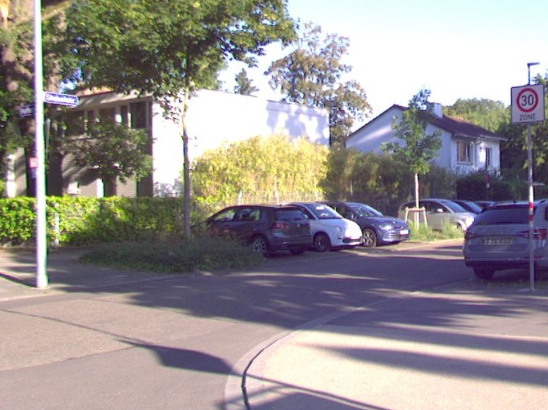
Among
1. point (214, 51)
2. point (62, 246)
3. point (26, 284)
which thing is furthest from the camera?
point (62, 246)

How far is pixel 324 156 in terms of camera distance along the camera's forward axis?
30314 mm

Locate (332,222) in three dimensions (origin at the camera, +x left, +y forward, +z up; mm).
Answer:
(-1829, 21694, -518)

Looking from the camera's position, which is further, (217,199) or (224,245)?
(217,199)

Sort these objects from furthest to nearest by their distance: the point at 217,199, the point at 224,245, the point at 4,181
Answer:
the point at 4,181
the point at 217,199
the point at 224,245

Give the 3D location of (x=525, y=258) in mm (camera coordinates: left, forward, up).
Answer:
(-4288, 11542, -912)

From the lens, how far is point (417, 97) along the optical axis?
1049 inches

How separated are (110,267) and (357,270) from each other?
242 inches

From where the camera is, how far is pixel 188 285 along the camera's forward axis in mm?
14563

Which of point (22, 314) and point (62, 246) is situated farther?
point (62, 246)

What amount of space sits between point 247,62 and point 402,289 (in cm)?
792

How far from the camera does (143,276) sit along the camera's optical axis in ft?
54.0

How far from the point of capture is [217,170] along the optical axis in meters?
25.9

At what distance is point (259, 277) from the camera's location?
50.4ft

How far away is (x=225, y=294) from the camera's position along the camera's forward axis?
1227 centimetres

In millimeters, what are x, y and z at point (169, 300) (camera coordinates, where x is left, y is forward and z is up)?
(1637, 11948, -1498)

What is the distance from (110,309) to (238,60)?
881cm

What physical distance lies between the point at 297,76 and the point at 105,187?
32613mm

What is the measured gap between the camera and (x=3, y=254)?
904 inches

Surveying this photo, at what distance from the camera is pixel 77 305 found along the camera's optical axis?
11.9m

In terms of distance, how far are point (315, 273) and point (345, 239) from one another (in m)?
5.49

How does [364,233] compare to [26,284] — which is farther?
[364,233]

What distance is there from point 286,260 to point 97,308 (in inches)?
362
